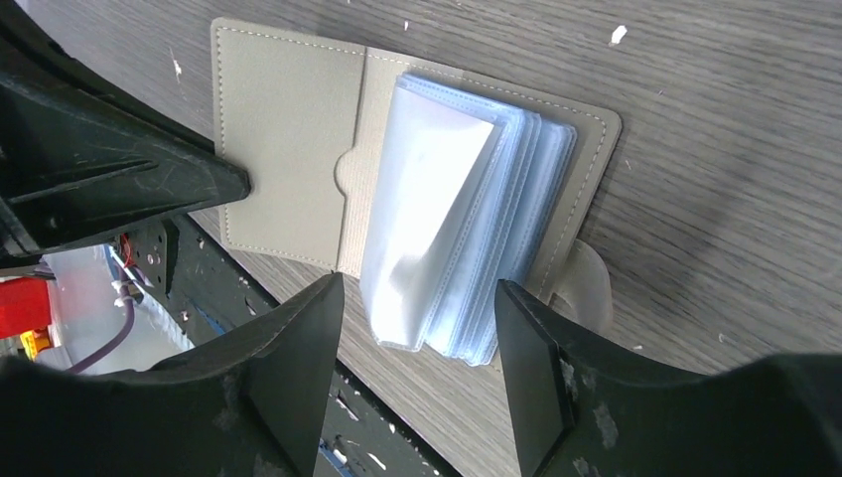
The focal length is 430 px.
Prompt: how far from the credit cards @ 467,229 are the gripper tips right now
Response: 2.8 centimetres

